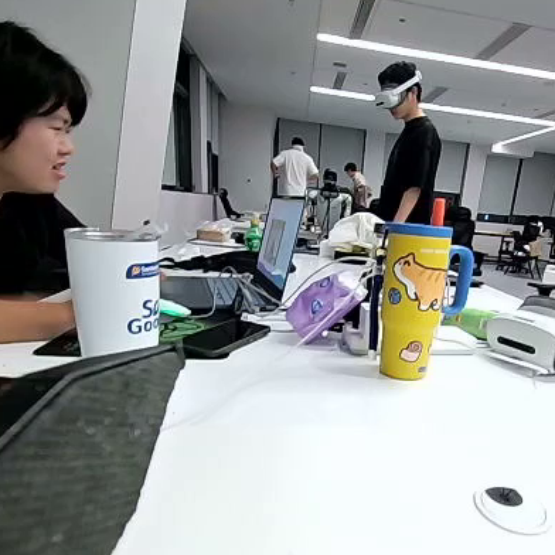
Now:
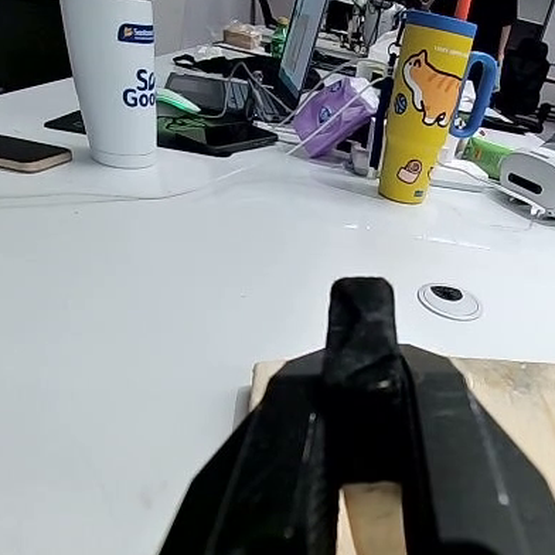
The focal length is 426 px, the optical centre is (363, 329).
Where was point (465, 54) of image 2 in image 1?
[446, 251]
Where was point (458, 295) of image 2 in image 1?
[516, 497]
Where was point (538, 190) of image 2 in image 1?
[532, 350]
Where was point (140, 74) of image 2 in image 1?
[146, 304]
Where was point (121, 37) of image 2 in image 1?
[129, 276]
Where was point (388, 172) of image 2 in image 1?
[389, 353]
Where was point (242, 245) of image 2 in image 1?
[269, 473]
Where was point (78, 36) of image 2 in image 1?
[86, 279]
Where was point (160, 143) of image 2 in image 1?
hidden
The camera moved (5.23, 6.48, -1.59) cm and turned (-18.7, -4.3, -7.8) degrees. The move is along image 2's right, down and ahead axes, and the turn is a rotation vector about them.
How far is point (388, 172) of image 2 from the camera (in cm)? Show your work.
Match in image 1: (389, 353)
Lens distortion: small
Without the rotation = (389, 353) rotated by (18.7, 4.3, 7.8) degrees = (429, 217)
Shift in y = 217 - 172 = 45 px
Pixels from centre = 217 - 329 = -112 px
Depth = (focal length * move down - pixels from centre * move ahead) / shift = (426 * 6.48 - (-112) * (-1.59)) / 45 = (2760.48 - 178.08) / 45 = 2582.4 / 45 = 57.4 cm
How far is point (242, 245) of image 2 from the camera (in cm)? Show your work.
Match in image 1: (269, 473)
Lens distortion: small
Without the rotation = (269, 473) rotated by (18.7, 4.3, 7.8) degrees = (298, 317)
Shift in y = 317 - 245 = 72 px
Pixels from centre = 317 - 329 = -12 px
Depth = (focal length * move down - pixels from centre * move ahead) / shift = (426 * 6.48 - (-12) * (-1.59)) / 72 = (2760.48 - 19.08) / 72 = 2741.4 / 72 = 38.1 cm
